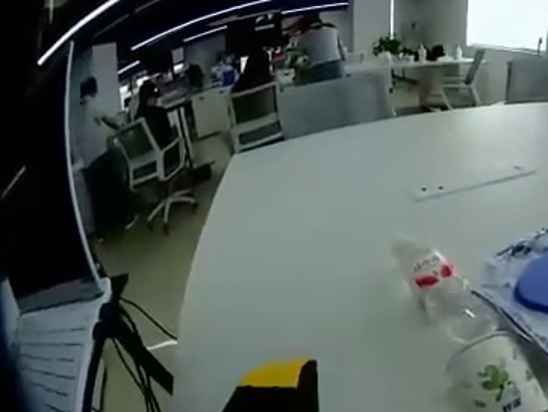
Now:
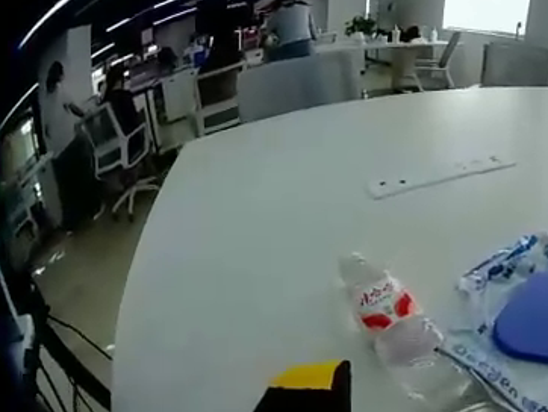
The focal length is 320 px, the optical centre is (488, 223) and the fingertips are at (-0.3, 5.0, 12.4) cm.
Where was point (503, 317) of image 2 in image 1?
[523, 280]
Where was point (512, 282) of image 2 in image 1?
[530, 257]
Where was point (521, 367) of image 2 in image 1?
[536, 314]
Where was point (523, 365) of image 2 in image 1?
[537, 314]
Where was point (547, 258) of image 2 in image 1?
out of view
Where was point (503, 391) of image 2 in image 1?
[521, 326]
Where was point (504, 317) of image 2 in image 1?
[524, 280]
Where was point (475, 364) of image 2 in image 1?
[501, 306]
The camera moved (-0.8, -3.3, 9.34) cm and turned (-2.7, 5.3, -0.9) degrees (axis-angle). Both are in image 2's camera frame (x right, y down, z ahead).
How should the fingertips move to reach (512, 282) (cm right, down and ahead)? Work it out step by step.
In image 1: (530, 257)
Lens distortion: small
Without the rotation = (530, 257) rotated by (2.7, -5.3, 0.9) degrees = (500, 242)
Shift in y = 242 - 282 = -40 px
Pixels from centre = 242 - 223 = 19 px
Depth = (focal length * move down - pixels from centre * move ahead) / shift = (320 * (-3.3) - 19 * 9.34) / (-40) = (-1056 - 177.46) / (-40) = -1233.46 / (-40) = 30.8 cm
Right of the camera = (x - centre x) * depth / focal length = (512 - 488) * 30.8 / 320 = 2.3 cm
Down from the camera = (y - centre y) * depth / focal length = (282 - 223) * 30.8 / 320 = 5.7 cm
Offset = (right, down, depth) - fingertips = (2.3, 5.7, 30.8) - (-0.3, 5.0, 12.4) = (2.6, 0.7, 18.4) cm
Between the fingers? no
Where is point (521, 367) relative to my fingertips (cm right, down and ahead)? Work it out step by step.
In image 1: (536, 314)
Lens distortion: too large to triangulate
Estimated depth ≈ 23.1 cm
Right of the camera ≈ 2.6 cm
Down from the camera ≈ 11.3 cm
Offset = (right, down, depth) - fingertips = (2.6, 11.3, 23.1) - (-0.3, 5.0, 12.4) = (2.9, 6.3, 10.7) cm
Between the fingers? no
